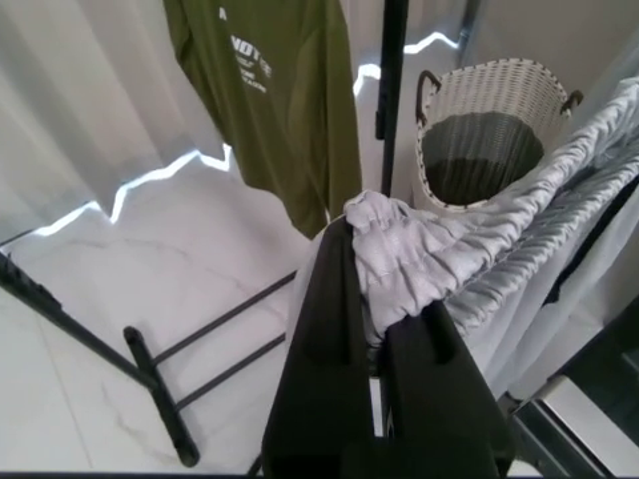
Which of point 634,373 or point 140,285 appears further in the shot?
point 140,285

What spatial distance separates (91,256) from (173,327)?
394 millimetres

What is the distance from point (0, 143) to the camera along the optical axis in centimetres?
117.2

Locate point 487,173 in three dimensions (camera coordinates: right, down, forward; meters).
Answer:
(0.503, -0.196, 1.282)

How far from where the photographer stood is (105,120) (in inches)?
52.00

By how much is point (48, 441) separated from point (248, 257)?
26.52 inches

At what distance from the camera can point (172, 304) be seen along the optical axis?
1232mm

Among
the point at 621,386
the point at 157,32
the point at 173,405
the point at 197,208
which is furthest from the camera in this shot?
the point at 197,208

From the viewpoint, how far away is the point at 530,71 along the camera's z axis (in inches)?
41.69

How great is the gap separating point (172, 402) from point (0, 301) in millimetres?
652

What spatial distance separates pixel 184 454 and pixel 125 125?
0.99 m

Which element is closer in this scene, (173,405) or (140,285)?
(173,405)

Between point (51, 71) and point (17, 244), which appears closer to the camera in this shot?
point (51, 71)

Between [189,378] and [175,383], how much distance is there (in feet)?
0.12

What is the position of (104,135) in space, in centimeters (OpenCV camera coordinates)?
(-67.0, -32.6, 134.8)

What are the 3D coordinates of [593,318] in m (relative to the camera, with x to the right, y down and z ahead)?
(0.723, 0.210, 1.124)

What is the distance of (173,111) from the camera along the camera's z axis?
4.731 feet

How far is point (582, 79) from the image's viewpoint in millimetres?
1383

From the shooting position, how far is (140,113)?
4.514 ft

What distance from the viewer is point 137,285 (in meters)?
1.27

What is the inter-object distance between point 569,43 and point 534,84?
0.47m

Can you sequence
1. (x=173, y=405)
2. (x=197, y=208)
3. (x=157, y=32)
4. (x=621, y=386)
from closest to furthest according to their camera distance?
(x=621, y=386), (x=173, y=405), (x=157, y=32), (x=197, y=208)

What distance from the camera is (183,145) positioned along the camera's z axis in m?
1.54
